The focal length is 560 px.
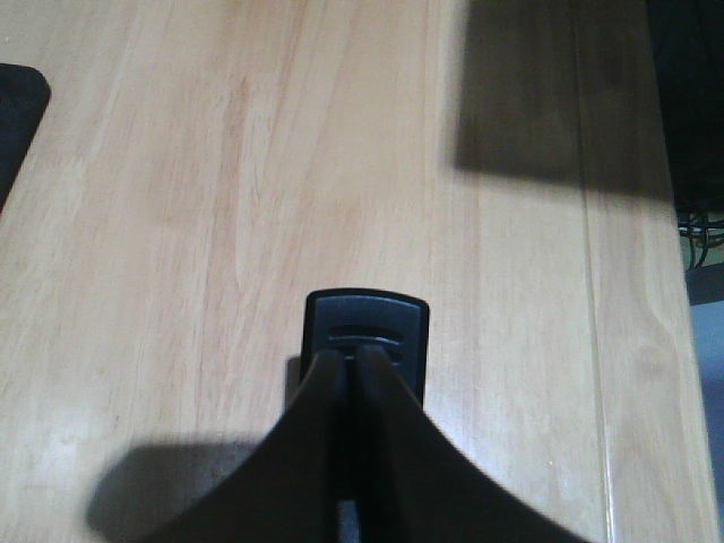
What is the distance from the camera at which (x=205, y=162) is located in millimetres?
252

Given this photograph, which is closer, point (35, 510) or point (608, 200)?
point (35, 510)

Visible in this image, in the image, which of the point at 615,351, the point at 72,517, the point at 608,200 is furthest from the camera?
the point at 608,200

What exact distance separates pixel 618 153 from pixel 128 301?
0.738ft

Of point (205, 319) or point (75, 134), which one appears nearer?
point (205, 319)

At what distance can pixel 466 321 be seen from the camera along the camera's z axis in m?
0.226

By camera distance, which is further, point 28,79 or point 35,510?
point 28,79

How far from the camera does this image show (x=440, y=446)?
8.0cm

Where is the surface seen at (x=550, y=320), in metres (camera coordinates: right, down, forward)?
(0.083, 0.029, 0.227)

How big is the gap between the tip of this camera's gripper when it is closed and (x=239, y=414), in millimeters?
102

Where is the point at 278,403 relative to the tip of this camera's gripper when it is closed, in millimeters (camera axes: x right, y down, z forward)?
(-25, 28, 90)

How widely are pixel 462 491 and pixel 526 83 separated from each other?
0.247 metres

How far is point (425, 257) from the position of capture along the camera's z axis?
0.236 meters

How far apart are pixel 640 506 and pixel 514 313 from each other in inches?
3.13

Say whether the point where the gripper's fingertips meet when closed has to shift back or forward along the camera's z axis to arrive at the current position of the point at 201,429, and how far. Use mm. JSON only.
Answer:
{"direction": "forward", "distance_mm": 86}

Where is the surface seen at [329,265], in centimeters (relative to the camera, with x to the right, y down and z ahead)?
(-0.6, 0.7, 23.4)

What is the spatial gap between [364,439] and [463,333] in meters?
0.138

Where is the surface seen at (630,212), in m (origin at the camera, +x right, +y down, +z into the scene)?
(0.126, -0.016, 0.248)

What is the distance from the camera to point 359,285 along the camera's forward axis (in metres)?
0.231

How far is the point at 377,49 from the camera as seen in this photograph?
0.282 metres

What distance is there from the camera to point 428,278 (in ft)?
0.763

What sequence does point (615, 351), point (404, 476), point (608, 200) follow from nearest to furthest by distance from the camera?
point (404, 476) → point (615, 351) → point (608, 200)

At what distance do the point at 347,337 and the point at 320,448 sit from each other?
5.4cm

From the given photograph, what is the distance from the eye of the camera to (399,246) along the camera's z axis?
9.38 inches

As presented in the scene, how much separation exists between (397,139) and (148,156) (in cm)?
11.3

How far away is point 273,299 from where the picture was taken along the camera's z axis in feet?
0.745

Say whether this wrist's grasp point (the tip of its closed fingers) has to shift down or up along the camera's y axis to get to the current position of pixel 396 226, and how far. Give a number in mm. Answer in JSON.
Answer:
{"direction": "up", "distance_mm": 40}
